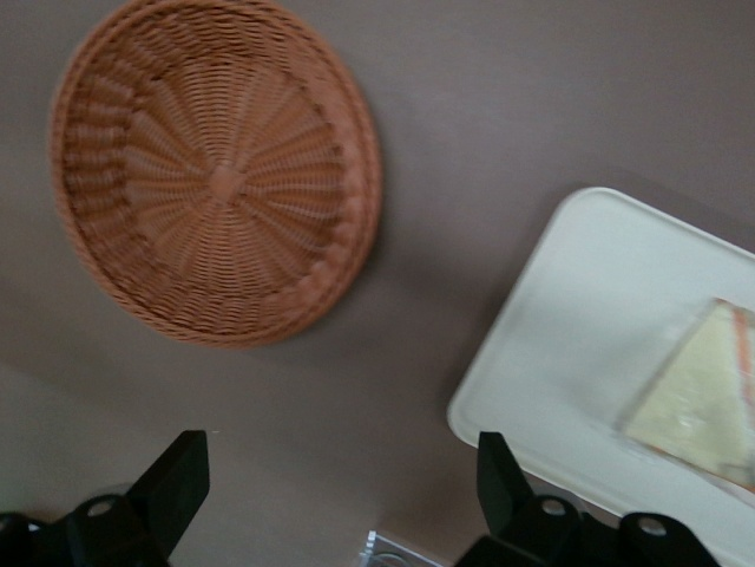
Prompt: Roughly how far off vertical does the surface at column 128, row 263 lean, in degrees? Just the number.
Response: 30

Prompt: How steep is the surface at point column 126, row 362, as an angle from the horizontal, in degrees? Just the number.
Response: 0

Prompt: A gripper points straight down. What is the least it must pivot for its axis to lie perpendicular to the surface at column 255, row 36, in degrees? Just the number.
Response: 60

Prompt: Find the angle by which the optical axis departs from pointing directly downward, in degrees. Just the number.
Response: 17

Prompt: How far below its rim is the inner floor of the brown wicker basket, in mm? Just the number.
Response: 42

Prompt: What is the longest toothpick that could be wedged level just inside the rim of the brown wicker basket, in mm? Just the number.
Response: 275

